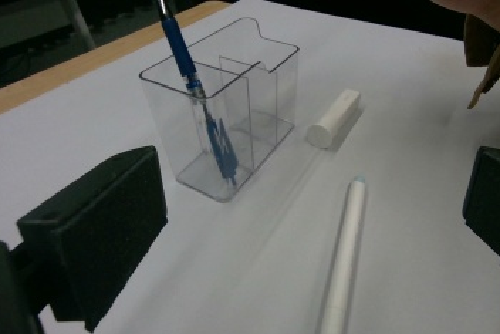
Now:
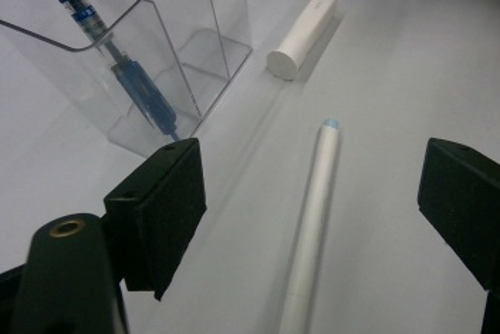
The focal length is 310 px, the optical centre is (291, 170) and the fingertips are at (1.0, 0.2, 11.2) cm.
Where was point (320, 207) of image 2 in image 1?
[353, 239]
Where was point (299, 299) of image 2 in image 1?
[337, 311]
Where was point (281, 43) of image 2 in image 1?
[320, 120]
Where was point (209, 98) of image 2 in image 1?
[260, 157]
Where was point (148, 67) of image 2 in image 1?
[227, 124]
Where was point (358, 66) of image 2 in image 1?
[379, 142]
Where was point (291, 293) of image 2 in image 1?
[330, 306]
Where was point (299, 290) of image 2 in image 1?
[337, 304]
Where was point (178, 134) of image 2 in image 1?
[236, 179]
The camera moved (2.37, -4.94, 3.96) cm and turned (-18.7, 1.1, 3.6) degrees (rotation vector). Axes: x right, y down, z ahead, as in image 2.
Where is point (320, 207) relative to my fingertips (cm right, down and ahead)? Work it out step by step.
Match in image 1: (353, 239)
Lens distortion: small
Without the rotation = (353, 239) rotated by (18.7, -1.1, -3.6) degrees = (347, 133)
Parallax in y = 133 - 207 = -74 px
Pixels from centre = 133 - 170 = -37 px
Depth = (focal length * move down - pixels from centre * move ahead) / parallax = (310 * (-4.94) - (-37) * 3.96) / (-74) = (-1531.4 - (-146.52)) / (-74) = -1384.88 / (-74) = 18.7 cm
Right of the camera = (x - centre x) * depth / focal length = (320 - 291) * 18.7 / 310 = 1.7 cm
Down from the camera = (y - centre y) * depth / focal length = (207 - 170) * 18.7 / 310 = 2.2 cm
From the fingertips = (right, down, depth) - fingertips = (1.7, 2.2, 18.7) - (1.0, 0.2, 11.2) = (0.7, 2.0, 7.5) cm
Is that point where the fingertips would close? no
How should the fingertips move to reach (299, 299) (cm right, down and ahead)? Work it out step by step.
Match in image 1: (337, 311)
Lens distortion: small
Without the rotation = (337, 311) rotated by (18.7, -1.1, -3.6) degrees = (332, 198)
Parallax in y = 198 - 299 = -101 px
Pixels from centre = 198 - 170 = 28 px
Depth = (focal length * move down - pixels from centre * move ahead) / parallax = (310 * (-4.94) - 28 * 3.96) / (-101) = (-1531.4 - 110.88) / (-101) = -1642.28 / (-101) = 16.3 cm
Right of the camera = (x - centre x) * depth / focal length = (299 - 291) * 16.3 / 310 = 0.4 cm
Down from the camera = (y - centre y) * depth / focal length = (299 - 170) * 16.3 / 310 = 6.8 cm
From the fingertips = (right, down, depth) - fingertips = (0.4, 6.8, 16.3) - (1.0, 0.2, 11.2) = (-0.6, 6.6, 5.1) cm
Is that point where the fingertips would close? no
